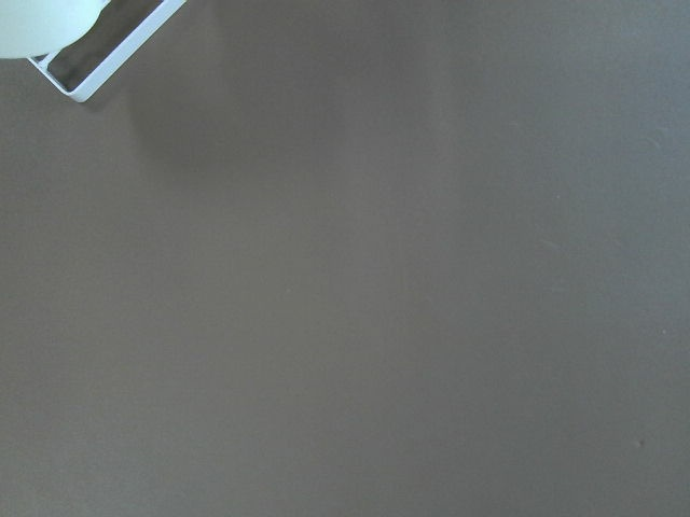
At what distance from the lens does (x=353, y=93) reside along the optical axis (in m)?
0.31

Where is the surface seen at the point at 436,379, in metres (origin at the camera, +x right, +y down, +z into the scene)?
(0.056, 0.073, 0.309)

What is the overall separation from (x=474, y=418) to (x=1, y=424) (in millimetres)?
286

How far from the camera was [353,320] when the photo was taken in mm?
307

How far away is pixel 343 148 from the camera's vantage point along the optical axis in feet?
1.01

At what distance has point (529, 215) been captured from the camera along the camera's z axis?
312 millimetres

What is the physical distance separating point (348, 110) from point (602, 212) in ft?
0.56

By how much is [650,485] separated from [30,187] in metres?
0.42

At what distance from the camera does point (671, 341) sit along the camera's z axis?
1.033ft

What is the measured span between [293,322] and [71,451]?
0.15m

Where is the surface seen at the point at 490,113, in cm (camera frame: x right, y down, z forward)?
(8.9, -9.2, 31.1)

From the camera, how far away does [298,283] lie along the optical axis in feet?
1.00

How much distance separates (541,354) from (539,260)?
0.06 metres

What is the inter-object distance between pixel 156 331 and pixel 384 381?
0.14m

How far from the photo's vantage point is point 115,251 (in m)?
0.30

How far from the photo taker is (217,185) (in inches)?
11.97

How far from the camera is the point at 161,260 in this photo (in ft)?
0.99

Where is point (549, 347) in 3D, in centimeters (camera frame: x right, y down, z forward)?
(12.7, 5.3, 31.2)
